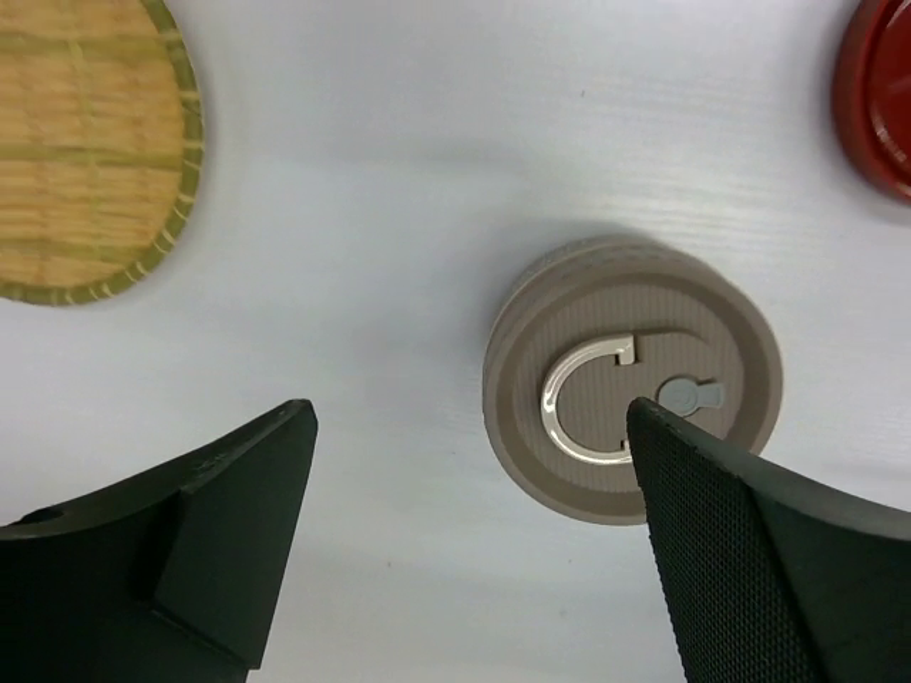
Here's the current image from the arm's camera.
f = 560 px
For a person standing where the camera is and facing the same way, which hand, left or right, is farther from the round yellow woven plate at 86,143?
Right.
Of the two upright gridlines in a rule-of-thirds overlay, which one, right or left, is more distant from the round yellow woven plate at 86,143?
Right.
